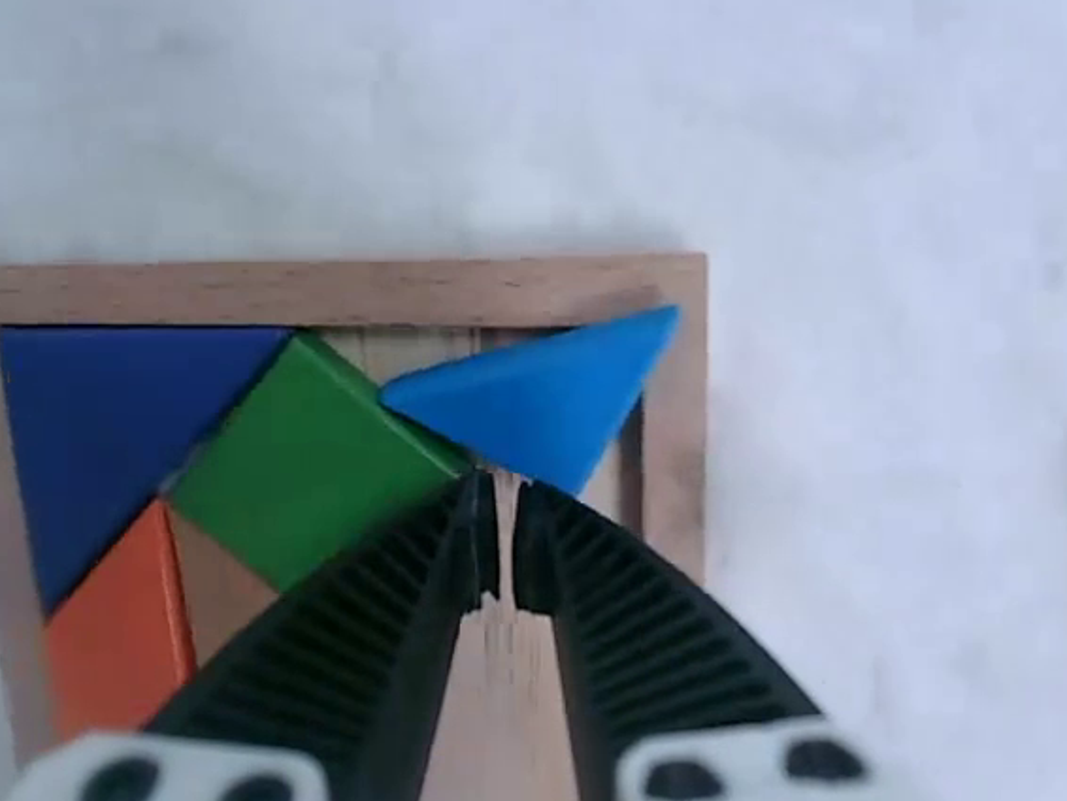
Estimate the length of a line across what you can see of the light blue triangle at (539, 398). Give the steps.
Actual size ≈ 2.3 cm
Endpoints: (525, 339), (563, 491)
Size in pixels = √((563 - 525)² + (491 - 339)²) = 157 px
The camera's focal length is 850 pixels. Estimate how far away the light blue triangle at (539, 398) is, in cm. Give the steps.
Distance = focal length × actual size / size in pixels = 850 × 2.3 / 157 = 12.5 cm
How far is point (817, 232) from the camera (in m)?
0.13
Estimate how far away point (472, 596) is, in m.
0.12
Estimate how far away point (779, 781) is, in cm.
7.3
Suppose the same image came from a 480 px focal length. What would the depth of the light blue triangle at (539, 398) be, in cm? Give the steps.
Distance = focal length × actual size / size in pixels = 480 × 2.3 / 157 = 7.0 cm
